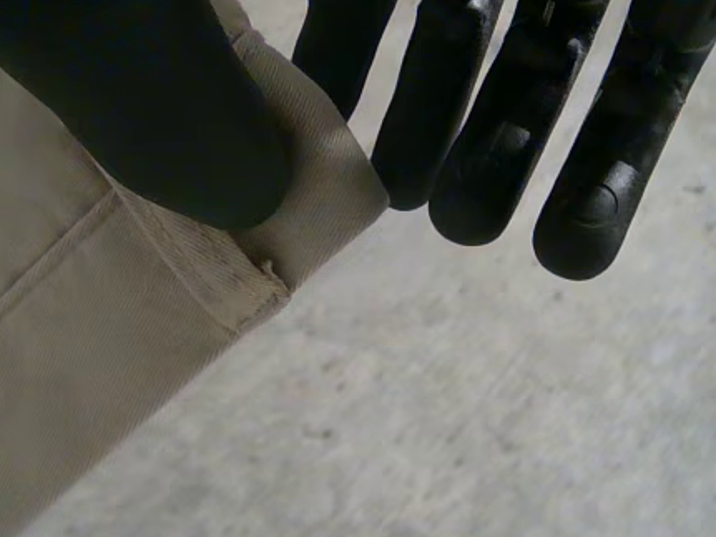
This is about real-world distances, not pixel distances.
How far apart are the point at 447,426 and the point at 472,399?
0.034m

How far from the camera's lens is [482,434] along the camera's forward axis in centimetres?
56.3

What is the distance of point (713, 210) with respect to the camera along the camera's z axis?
720 millimetres

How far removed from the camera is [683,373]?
2.004 feet

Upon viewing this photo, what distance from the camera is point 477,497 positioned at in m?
0.537

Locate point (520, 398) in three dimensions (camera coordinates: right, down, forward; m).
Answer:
(0.145, 0.116, 0.581)

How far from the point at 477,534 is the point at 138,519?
265mm

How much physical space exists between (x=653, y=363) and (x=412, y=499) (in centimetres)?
26.7

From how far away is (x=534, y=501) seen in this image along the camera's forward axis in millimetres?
540

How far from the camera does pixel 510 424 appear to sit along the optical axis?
57.0cm

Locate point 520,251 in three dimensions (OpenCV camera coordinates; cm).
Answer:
(16.5, -1.7, 66.1)

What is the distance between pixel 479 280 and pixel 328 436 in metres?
0.211

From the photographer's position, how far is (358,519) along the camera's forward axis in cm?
52.2

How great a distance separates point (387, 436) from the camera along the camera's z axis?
55.5 cm

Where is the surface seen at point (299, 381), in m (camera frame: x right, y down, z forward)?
(-0.050, 0.098, 0.570)

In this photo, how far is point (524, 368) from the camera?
59.6 cm

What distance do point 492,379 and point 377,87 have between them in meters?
0.375

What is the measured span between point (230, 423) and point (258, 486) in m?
0.057
